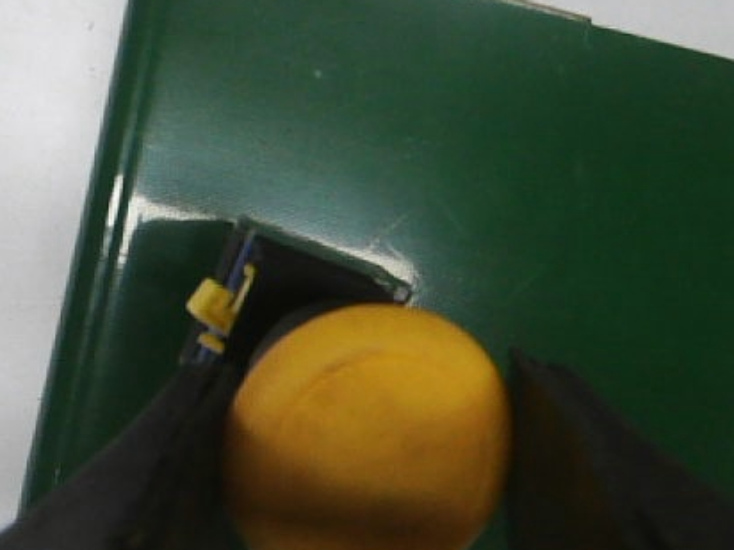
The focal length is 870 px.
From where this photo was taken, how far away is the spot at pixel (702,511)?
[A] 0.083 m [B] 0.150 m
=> [A]
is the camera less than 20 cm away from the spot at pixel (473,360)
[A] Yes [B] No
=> [A]
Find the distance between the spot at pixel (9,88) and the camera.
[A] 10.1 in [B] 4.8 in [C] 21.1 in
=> [A]
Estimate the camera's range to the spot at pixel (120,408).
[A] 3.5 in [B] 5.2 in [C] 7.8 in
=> [C]
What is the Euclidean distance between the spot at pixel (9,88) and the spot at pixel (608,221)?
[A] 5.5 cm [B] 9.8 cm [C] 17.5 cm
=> [C]
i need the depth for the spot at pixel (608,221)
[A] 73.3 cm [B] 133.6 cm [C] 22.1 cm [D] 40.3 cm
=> [C]
